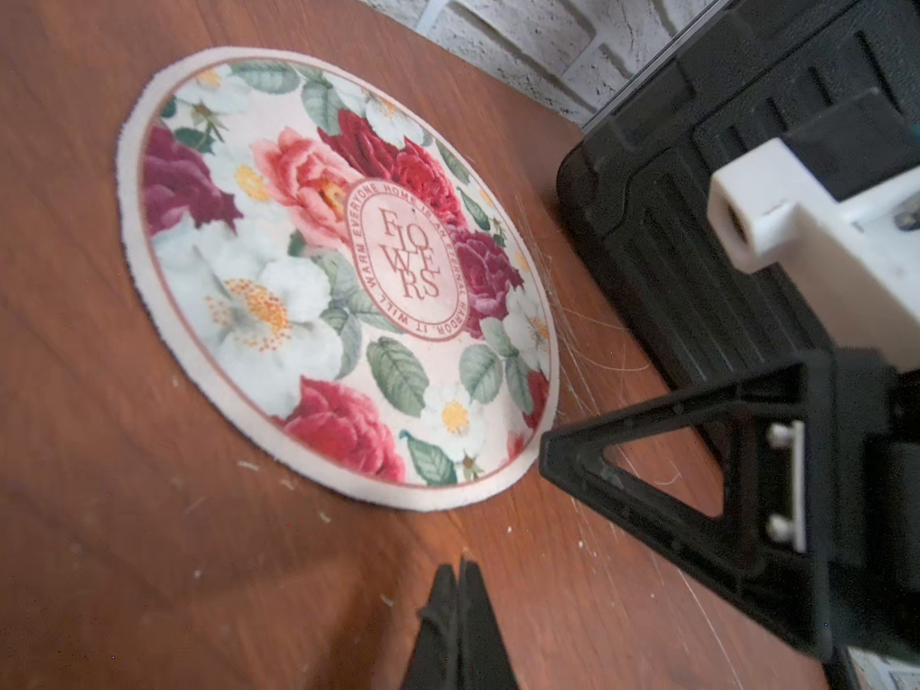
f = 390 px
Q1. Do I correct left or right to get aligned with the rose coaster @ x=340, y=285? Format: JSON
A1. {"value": "left"}

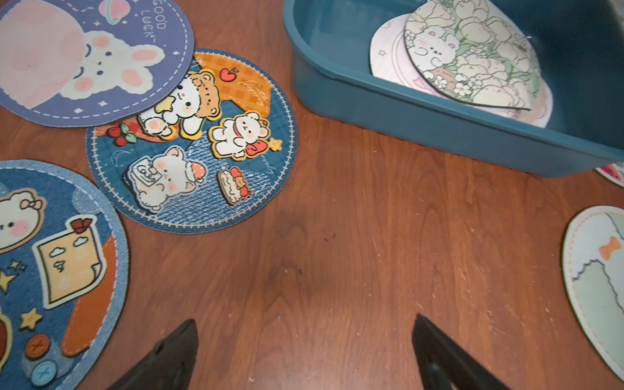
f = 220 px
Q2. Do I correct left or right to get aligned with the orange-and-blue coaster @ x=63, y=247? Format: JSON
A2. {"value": "left"}

